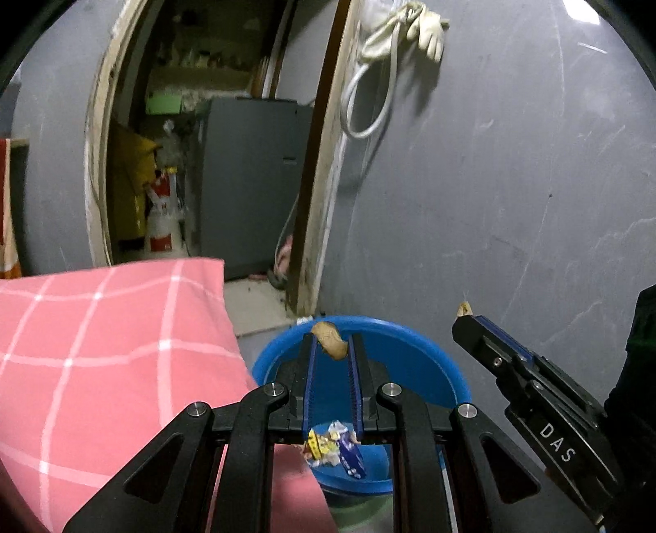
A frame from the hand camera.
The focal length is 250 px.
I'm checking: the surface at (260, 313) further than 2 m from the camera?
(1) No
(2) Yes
1

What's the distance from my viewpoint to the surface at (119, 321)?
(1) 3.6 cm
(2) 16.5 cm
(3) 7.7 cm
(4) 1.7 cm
2

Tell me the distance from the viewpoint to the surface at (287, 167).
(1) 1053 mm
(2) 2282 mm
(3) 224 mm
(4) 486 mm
1

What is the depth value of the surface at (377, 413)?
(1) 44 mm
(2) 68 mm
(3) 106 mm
2

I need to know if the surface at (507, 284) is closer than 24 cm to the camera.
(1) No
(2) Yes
1

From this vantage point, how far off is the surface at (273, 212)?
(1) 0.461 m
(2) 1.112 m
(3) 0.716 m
2

